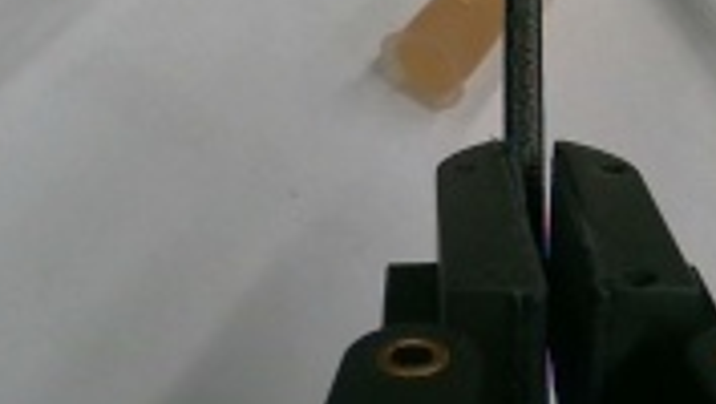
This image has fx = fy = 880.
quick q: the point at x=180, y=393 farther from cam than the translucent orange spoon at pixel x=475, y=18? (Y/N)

N

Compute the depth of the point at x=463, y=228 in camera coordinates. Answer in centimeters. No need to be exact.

It's 9 centimeters away.

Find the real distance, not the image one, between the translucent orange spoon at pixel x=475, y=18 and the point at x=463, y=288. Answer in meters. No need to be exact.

They're about 0.13 meters apart.

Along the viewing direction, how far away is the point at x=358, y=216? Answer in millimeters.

It's about 183 millimeters away.

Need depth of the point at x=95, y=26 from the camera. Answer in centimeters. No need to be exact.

Approximately 20 centimeters.

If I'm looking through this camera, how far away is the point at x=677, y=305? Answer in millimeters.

Roughly 75 millimeters.

